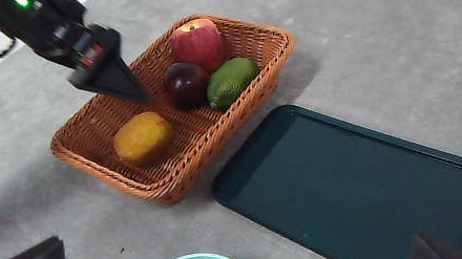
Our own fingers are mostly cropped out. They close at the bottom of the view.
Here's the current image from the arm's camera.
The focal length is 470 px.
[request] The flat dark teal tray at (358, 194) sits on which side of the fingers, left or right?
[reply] Right.
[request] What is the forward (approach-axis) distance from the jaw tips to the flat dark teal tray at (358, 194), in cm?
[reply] 32.9 cm.
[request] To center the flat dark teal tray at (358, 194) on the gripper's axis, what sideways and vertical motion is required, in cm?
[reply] 12.5 cm right; 16.0 cm down.
